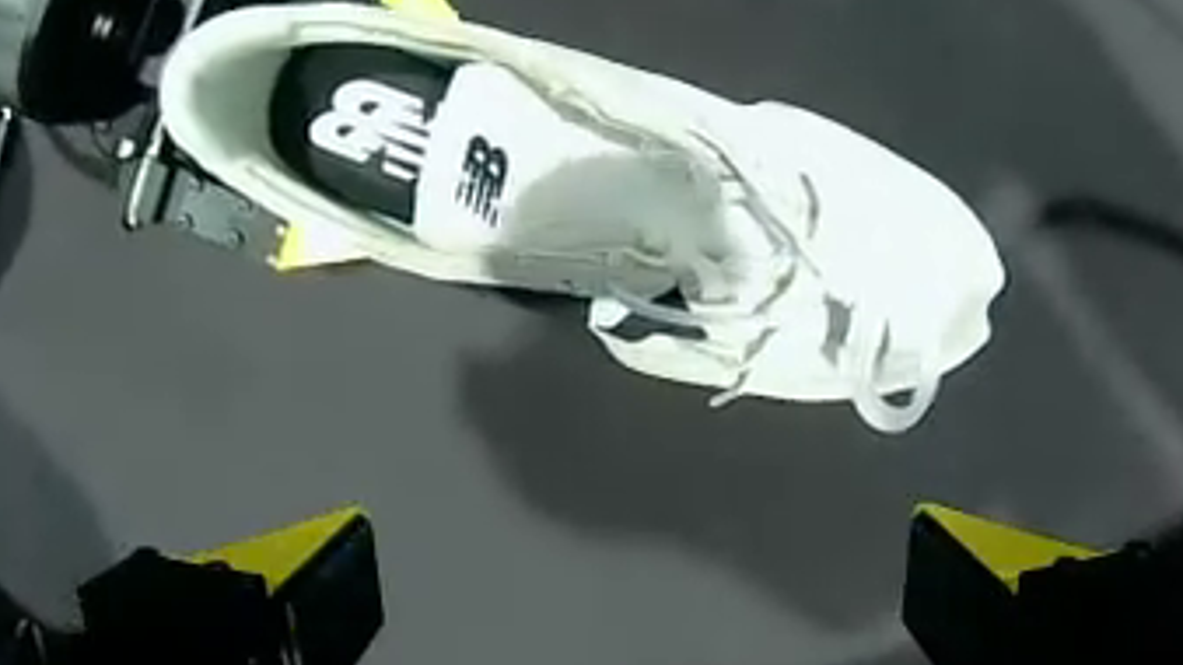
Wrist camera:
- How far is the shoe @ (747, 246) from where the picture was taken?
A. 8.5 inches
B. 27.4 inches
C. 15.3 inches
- A.
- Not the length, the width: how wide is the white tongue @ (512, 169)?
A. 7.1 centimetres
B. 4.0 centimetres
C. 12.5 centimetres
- B.
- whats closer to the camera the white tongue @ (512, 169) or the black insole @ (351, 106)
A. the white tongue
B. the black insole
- A.
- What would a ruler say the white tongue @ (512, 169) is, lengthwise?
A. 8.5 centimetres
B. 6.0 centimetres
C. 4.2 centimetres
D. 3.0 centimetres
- B.
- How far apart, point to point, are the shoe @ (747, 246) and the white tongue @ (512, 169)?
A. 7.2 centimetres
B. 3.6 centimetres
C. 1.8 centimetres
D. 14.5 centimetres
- A.
